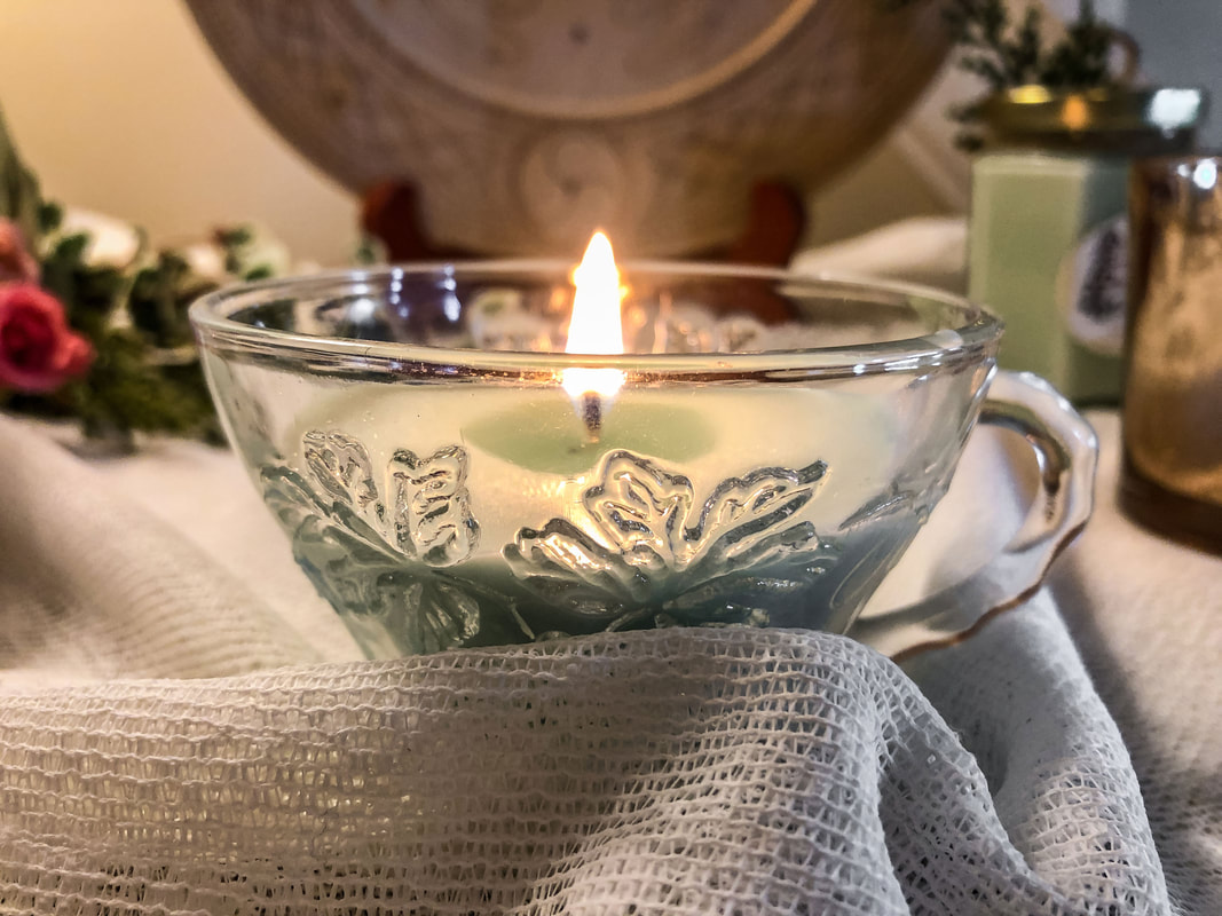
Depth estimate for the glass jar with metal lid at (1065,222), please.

approximately 15.0 inches

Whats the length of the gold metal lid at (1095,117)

approximately 2.2 inches

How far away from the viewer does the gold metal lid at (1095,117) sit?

approximately 14.5 inches

